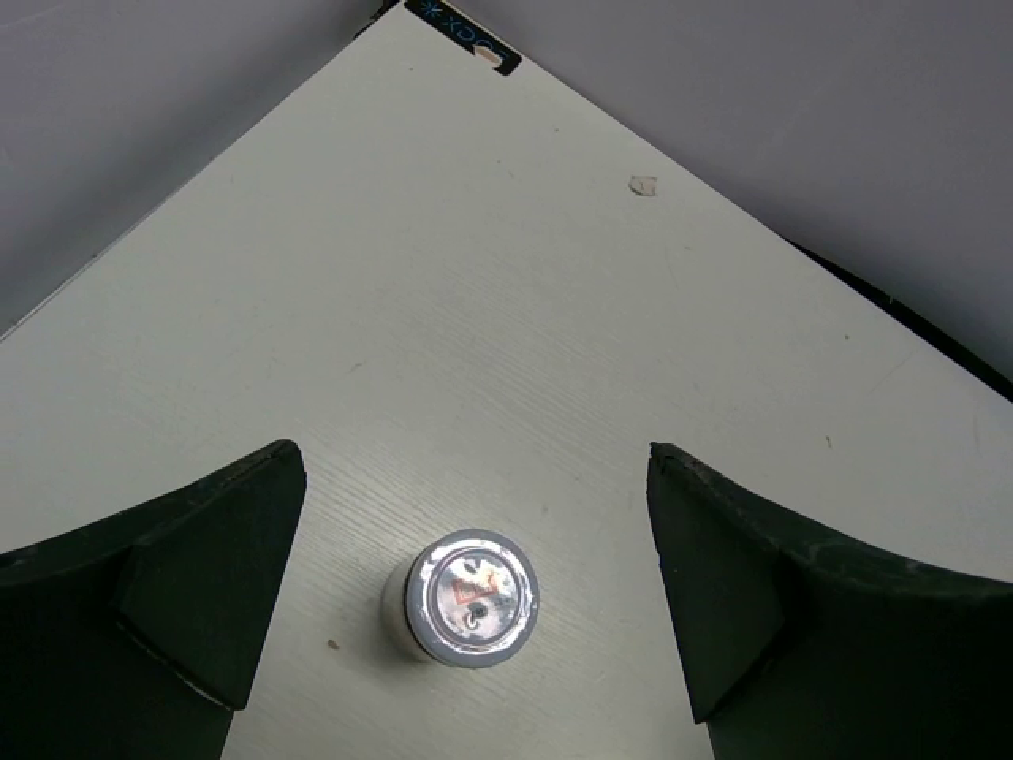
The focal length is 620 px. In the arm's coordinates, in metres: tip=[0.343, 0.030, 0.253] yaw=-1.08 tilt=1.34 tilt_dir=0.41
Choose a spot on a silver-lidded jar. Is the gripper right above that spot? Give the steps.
Silver-lidded jar: at (462, 600)
Where the gripper would land: (345, 583)
Error right in the image ≈ 0.042 m
Error up in the image ≈ -0.017 m
Image right, in the arm's axes = (cos(yaw), sin(yaw)) = (cos(-1.08), sin(-1.08)) = (0.471, -0.882)
Image up, in the arm's axes = (-sin(yaw), cos(yaw)) = (0.882, 0.471)
Move = error right * image right + error up * image up = 0.042 * (0.471, -0.882) + (-0.017) * (0.882, 0.471) = (0.005, -0.045) m
New position = tip + move = (0.343, 0.030) + (0.005, -0.045) = (0.348, -0.015) m
Length of the move = sqrt(0.005^2 + (-0.045)^2) = 0.045 m
Lined up (within 0.02 m)? 0.045 >= 0.02, so no
